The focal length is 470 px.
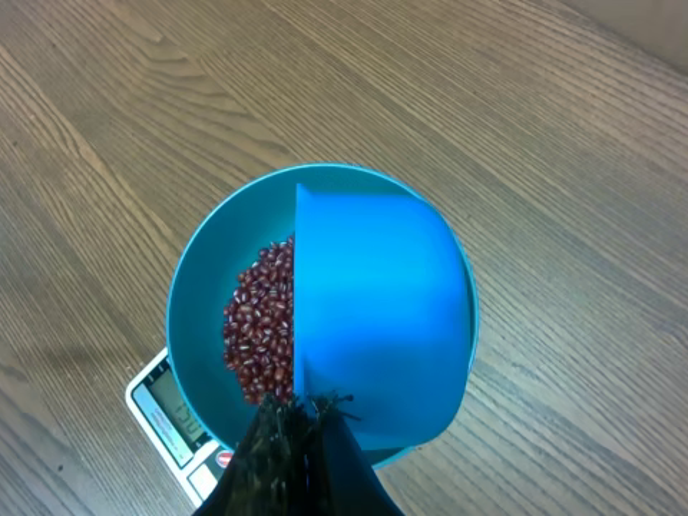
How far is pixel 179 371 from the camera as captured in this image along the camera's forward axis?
244 millimetres

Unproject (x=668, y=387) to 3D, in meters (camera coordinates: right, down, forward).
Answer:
(0.207, 0.083, 0.311)

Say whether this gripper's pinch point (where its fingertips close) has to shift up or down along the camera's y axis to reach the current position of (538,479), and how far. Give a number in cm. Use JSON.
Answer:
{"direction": "down", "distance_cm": 10.6}

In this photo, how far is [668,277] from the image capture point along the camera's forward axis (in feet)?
1.083

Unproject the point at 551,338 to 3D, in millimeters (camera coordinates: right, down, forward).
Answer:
(140, 55, 326)

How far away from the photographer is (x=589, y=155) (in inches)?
14.15

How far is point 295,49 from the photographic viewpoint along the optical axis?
0.413 m

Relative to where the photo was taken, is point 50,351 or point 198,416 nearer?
point 198,416

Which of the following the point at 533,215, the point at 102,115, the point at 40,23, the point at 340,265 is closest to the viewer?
the point at 340,265

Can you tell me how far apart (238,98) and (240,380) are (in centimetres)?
25.2

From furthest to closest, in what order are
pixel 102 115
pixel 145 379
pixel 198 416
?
pixel 102 115 > pixel 145 379 > pixel 198 416

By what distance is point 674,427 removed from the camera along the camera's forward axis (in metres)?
0.305

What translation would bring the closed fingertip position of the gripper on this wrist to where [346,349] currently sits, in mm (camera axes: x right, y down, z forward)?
(7, -12, 19)

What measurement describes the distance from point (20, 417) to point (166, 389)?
13.3cm

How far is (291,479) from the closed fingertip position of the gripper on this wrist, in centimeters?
3.1

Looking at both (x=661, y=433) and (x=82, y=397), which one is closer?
(x=661, y=433)

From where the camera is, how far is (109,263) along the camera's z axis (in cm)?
37.3

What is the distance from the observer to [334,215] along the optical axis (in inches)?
5.10

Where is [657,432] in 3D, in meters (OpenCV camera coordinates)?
(0.196, 0.109, 0.305)

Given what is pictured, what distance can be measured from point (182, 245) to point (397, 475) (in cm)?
23.5

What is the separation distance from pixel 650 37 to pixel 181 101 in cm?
38.5

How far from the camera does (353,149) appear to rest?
0.380 m

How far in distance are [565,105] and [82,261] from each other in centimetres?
41.1

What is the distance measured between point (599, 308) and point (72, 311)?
0.398 meters

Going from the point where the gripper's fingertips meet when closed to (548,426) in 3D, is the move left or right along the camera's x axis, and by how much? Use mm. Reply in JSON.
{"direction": "right", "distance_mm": 139}

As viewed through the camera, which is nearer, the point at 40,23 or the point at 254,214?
the point at 254,214

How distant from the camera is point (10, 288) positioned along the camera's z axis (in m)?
0.376
